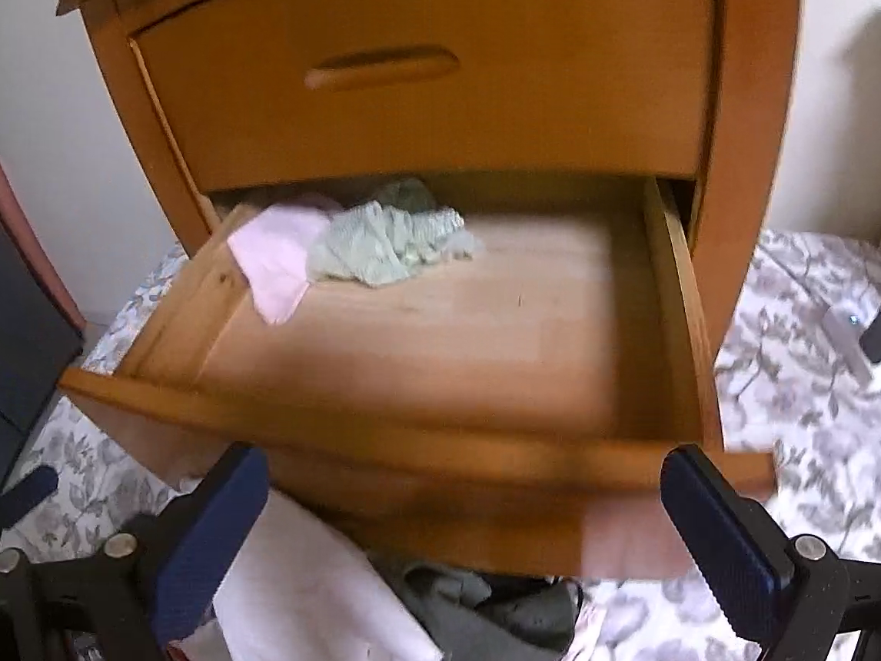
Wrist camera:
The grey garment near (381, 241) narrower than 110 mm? yes
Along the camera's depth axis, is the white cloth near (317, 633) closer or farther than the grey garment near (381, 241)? closer
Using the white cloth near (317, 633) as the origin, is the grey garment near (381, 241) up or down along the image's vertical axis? up
